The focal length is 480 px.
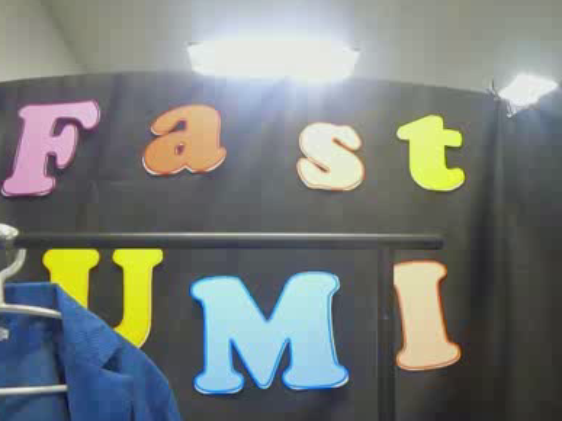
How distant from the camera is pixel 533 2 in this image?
2.031 metres

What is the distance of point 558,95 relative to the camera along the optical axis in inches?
37.04

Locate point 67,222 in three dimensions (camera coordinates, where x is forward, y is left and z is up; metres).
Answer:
(1.106, 0.552, -0.016)

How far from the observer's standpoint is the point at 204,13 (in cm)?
254.0

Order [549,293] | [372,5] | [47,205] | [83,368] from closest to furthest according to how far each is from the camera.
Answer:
[83,368], [549,293], [47,205], [372,5]

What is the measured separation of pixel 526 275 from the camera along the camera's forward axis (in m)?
0.946

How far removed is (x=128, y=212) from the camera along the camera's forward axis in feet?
3.668

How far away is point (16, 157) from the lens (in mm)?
1158

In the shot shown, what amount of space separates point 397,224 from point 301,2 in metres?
1.873

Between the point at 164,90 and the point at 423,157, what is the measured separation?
746mm

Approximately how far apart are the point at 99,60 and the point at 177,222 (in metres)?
2.543

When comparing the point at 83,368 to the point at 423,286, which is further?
the point at 423,286

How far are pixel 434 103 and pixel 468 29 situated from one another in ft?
4.996

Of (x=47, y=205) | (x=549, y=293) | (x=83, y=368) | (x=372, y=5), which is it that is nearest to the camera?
(x=83, y=368)

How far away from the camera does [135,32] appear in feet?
8.940

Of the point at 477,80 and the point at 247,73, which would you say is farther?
the point at 477,80

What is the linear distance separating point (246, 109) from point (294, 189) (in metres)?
0.303

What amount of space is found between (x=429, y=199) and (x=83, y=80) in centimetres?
107.0

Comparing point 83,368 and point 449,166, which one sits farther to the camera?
point 449,166

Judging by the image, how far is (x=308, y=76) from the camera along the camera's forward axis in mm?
1339

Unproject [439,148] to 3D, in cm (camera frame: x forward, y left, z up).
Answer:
(122.3, -42.5, 20.1)

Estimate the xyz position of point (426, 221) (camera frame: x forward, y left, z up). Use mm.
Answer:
(1132, -363, -28)

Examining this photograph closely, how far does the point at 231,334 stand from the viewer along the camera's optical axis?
97.4 centimetres
